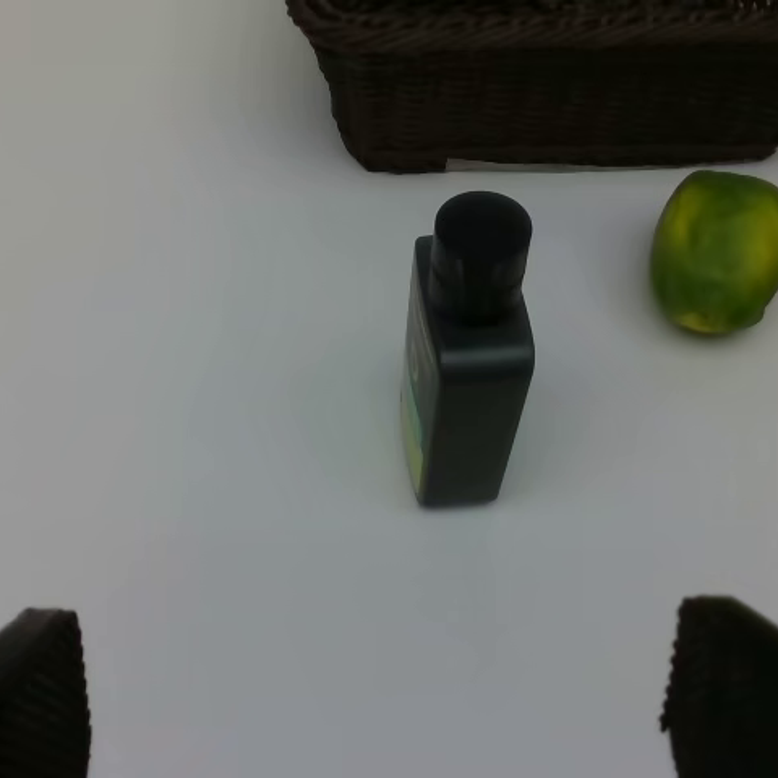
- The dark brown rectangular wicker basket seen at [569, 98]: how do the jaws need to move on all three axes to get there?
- 106 millimetres to the right, then 19 millimetres up, then 400 millimetres forward
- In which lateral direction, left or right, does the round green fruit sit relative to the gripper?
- right
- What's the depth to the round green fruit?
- 434 millimetres
